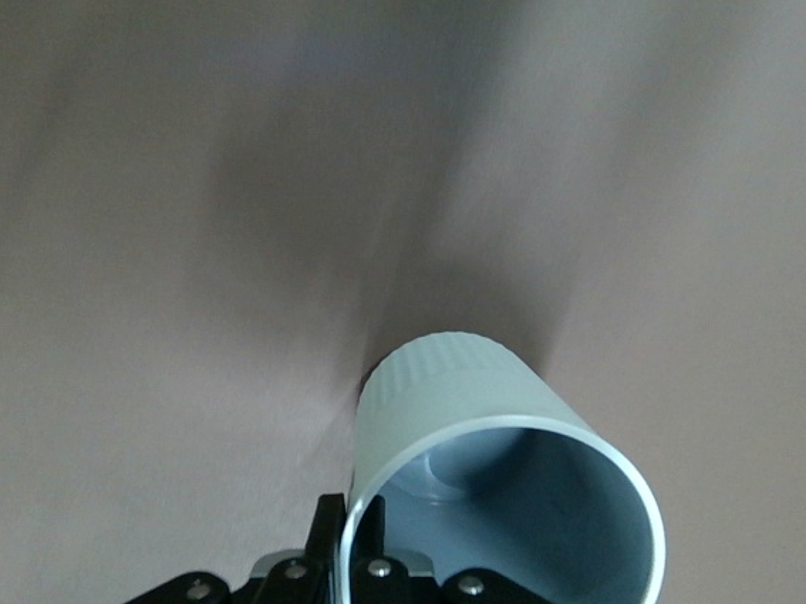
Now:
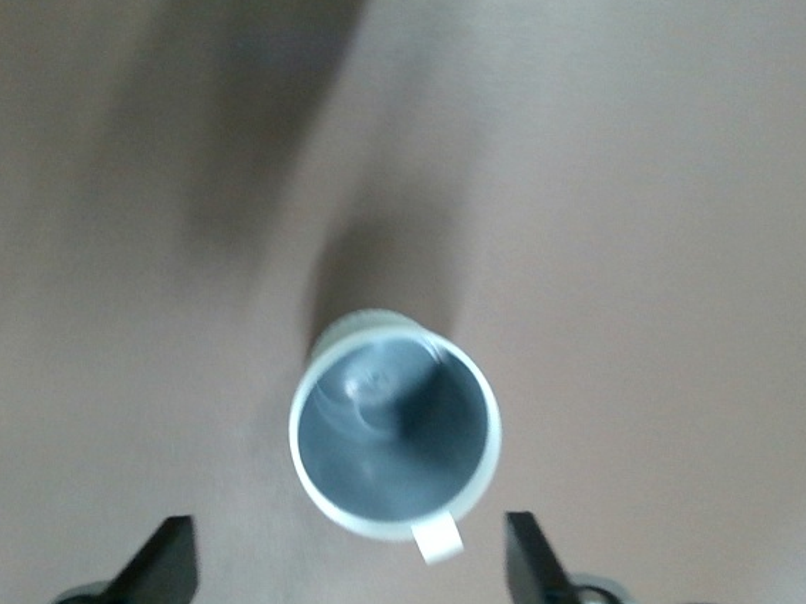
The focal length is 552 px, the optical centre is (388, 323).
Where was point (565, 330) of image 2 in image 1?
[672, 349]
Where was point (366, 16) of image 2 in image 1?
out of view
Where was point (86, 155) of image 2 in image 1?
[45, 119]
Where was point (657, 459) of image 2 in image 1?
[790, 518]
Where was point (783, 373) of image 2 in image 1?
out of view
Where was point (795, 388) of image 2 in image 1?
out of view
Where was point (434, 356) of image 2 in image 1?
moved
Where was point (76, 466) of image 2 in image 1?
[38, 520]
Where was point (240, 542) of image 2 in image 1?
out of view
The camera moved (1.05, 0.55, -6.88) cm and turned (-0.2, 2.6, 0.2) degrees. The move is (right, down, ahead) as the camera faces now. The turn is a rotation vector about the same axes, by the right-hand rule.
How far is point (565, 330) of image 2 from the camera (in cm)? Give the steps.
Match in image 1: (672, 349)
Lens distortion: small
Corrected for the turn = (672, 349) rotated by (0.2, -2.6, -0.2) degrees = (641, 346)
Shift in x = 641 - 565 = 76 px
Pixels from centre = 641 - 388 = 253 px
Depth = (focal length · move right - pixels from centre · move ahead) / shift = (552 · 1.05 - 253 · (-6.88)) / 76 = (579.6 - (-1740.64)) / 76 = 2320.24 / 76 = 30.5 cm
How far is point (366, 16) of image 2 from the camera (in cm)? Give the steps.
Match in image 1: out of view, so can't triangulate
Depth by eye ≈ 26.7 cm
